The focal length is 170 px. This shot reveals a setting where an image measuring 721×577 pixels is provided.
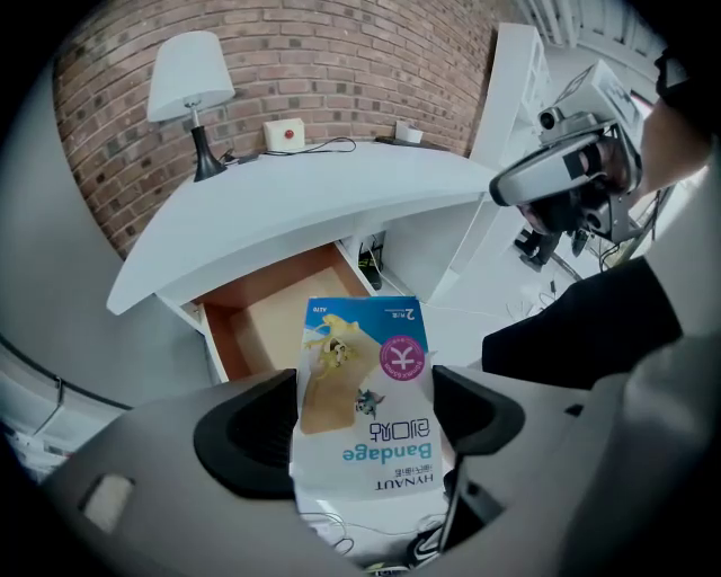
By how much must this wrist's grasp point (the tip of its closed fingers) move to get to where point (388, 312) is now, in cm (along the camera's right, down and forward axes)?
(0.9, -3.5, 0.5)

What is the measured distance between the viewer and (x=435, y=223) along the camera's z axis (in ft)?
2.323

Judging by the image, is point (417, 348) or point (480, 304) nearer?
point (417, 348)

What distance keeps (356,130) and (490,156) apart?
1.063 metres

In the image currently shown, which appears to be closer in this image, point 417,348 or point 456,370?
point 456,370

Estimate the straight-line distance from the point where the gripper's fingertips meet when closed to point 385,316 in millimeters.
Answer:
34

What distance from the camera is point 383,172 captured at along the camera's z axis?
278 mm

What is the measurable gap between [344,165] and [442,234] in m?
0.559

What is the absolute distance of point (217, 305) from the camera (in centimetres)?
26.6

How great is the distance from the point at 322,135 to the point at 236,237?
27.85 inches

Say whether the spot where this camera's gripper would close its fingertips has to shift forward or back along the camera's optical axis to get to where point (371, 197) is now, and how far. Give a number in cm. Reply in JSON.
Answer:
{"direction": "forward", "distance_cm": 8.3}

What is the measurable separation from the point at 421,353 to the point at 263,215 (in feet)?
0.641

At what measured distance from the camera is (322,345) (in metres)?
0.104

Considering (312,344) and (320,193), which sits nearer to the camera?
(312,344)

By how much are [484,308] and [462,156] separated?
1219mm

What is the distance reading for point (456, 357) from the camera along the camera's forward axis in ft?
2.728

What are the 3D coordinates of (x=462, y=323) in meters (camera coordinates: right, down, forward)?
(0.603, 0.236, 0.944)

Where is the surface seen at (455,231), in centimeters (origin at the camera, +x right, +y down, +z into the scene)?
(38.1, -22.4, 64.0)

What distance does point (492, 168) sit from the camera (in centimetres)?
95.0

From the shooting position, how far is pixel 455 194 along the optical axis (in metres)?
0.273

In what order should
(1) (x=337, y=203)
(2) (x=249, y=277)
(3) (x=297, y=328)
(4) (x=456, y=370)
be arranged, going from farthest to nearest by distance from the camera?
(3) (x=297, y=328), (2) (x=249, y=277), (1) (x=337, y=203), (4) (x=456, y=370)

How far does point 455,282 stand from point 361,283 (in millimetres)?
1032

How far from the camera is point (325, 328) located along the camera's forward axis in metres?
0.108

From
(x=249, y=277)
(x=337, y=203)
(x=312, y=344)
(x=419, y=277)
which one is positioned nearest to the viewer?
(x=312, y=344)

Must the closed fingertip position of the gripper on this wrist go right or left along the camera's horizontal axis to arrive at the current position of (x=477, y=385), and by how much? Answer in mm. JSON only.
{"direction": "right", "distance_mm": 41}

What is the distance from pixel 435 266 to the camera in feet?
2.695

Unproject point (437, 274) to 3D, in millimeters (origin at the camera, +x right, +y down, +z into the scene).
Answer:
(377, -57, 828)
